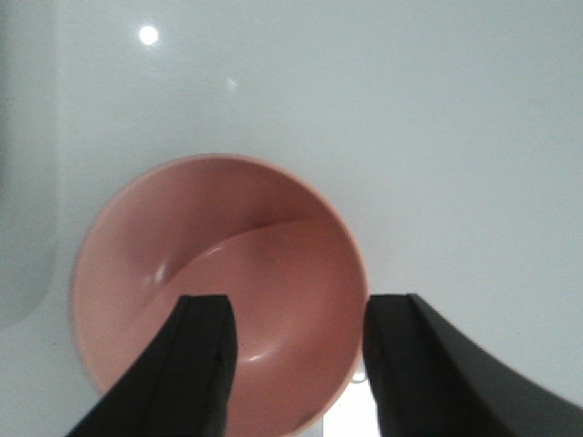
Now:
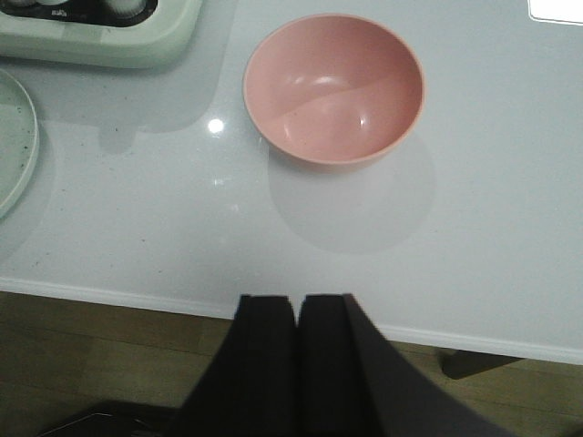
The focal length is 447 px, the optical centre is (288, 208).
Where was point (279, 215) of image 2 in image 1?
out of view
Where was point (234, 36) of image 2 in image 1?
[53, 147]
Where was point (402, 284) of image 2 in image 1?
out of view
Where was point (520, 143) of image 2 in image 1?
[511, 276]
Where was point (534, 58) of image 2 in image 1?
[525, 118]
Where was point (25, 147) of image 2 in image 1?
out of view
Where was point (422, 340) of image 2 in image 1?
out of view
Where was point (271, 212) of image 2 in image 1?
out of view
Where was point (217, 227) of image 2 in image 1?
out of view
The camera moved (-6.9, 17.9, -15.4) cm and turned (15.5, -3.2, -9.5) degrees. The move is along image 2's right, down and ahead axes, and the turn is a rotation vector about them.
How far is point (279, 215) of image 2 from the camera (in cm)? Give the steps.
Same point in image 1: out of view, so can't triangulate
Depth ≈ 35.9 cm
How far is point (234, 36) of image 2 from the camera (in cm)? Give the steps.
Same point in image 1: (53, 147)
Lens distortion: small
Without the rotation = (53, 147) rotated by (-15.5, 3.2, 9.5) degrees = (89, 233)
Shift in y = 233 - 36 = 197 px
Pixels from centre = 233 - 208 = 25 px
Depth = (focal length × move down - pixels from centre × move ahead) / shift = (447 × 17.9 - 25 × (-15.4)) / 197 = (8001.3 - (-385)) / 197 = 8386.3 / 197 = 42.6 cm
